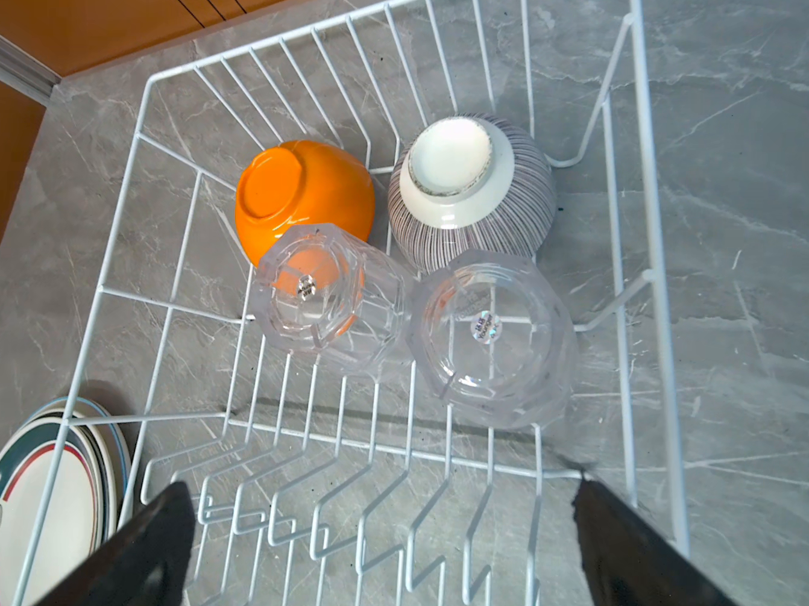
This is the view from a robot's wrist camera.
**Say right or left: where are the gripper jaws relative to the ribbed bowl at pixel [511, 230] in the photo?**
left

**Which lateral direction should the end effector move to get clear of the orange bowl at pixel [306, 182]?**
right

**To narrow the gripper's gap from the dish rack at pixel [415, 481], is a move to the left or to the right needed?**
right

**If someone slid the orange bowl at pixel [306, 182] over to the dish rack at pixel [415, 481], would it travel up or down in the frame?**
down

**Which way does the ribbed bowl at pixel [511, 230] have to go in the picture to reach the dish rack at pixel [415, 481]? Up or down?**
down

